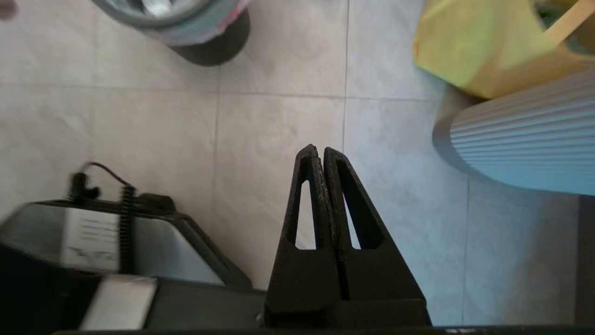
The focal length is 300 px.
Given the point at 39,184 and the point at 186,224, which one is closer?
the point at 186,224

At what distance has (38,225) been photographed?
47.4cm

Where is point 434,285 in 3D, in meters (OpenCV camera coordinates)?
(0.326, 0.279, 0.706)

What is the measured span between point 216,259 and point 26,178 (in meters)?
0.58

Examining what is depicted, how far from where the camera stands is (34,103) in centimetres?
72.0

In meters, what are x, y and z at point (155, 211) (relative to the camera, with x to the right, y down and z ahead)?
(-0.246, 0.074, 0.511)

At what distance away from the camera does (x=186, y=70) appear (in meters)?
0.70

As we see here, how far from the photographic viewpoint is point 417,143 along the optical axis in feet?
2.29

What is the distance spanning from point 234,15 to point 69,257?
1.587 feet

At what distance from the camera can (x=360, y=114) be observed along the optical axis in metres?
0.70

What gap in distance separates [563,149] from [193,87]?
2.246 feet

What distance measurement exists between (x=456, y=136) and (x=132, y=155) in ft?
2.35

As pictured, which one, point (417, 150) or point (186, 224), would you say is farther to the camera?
point (417, 150)

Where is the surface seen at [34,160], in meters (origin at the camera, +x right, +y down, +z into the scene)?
(-0.648, -0.020, 0.725)

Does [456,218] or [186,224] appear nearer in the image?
[186,224]

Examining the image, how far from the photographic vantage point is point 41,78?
0.72 meters

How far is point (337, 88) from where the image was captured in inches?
27.68

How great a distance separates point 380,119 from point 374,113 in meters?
0.02

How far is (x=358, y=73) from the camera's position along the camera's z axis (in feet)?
2.29

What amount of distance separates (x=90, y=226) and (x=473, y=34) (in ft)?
2.39

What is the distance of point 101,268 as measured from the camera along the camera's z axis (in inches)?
18.92
